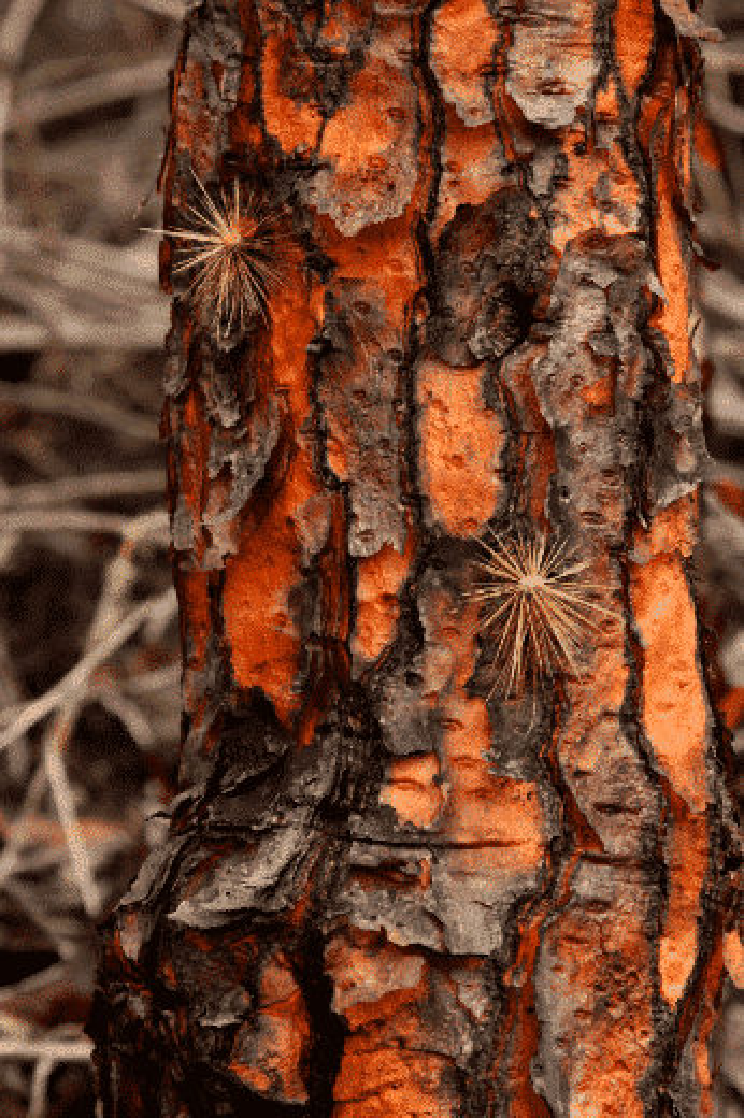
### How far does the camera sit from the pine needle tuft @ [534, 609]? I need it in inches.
19.7 in.

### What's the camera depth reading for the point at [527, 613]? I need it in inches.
19.7 in.

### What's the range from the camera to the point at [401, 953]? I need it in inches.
19.4 in.

